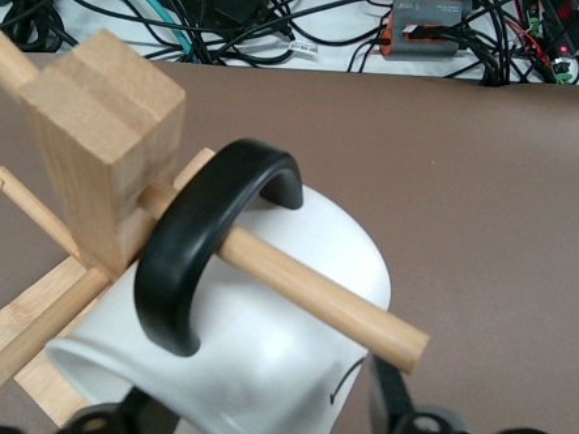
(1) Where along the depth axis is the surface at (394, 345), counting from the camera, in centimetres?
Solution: 11.1 cm from the camera.
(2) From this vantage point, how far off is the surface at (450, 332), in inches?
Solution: About 19.2 in from the camera.
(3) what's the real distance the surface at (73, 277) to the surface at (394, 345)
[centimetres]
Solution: That's roughly 36.1 cm.
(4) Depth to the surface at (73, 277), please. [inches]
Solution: It's roughly 16.3 in from the lens.
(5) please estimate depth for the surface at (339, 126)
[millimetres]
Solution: Depth: 540 mm.
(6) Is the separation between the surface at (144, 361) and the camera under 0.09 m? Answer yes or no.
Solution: No.
